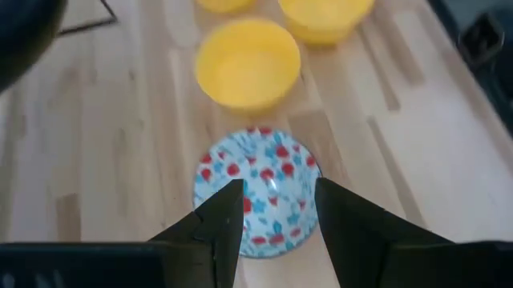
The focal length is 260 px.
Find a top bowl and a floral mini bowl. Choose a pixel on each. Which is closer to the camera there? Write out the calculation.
Top bowl: at (248, 60), depth ≈ 34.3 cm
Floral mini bowl: at (259, 156), depth ≈ 25.3 cm
Depths: 25.3 < 34.3
Answer: floral mini bowl
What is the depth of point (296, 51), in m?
0.29
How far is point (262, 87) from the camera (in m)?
0.33
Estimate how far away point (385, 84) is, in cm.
31.9
